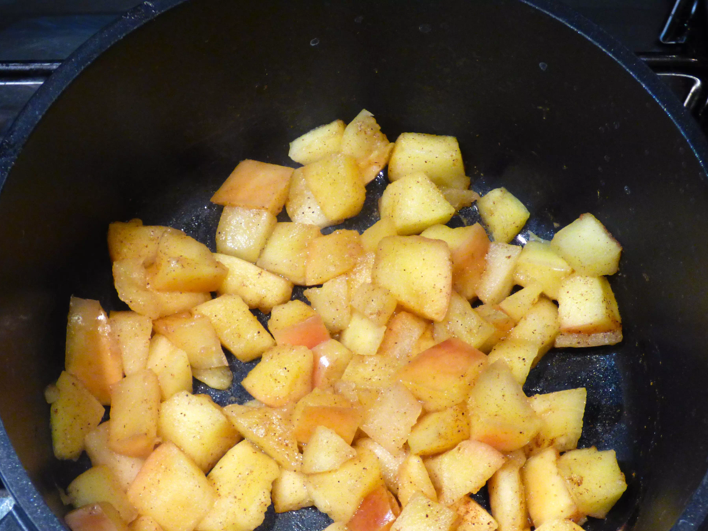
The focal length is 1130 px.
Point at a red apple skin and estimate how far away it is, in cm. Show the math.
Pixel: (443, 373)
Endpoints: (410, 390), (485, 354)
Span in the image = √((485 − 410)² + (390 − 354)²) = 83 px
True span ≈ 2.0 cm
Depth = focal length × true span / span in the image = 1130 × 2.0 / 83 = 27.2 cm
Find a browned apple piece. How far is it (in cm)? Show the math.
Pixel: (92, 349)
Endpoints: (77, 297), (105, 404)
Span in the image = √((105 − 77)² + (404 − 297)²) = 111 px
True span ≈ 2.7 cm
Depth = focal length × true span / span in the image = 1130 × 2.7 / 111 = 27.5 cm
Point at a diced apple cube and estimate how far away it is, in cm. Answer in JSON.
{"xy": [237, 497], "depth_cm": 26.9}
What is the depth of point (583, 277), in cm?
29.3
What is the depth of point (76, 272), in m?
0.28
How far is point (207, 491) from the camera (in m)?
0.27
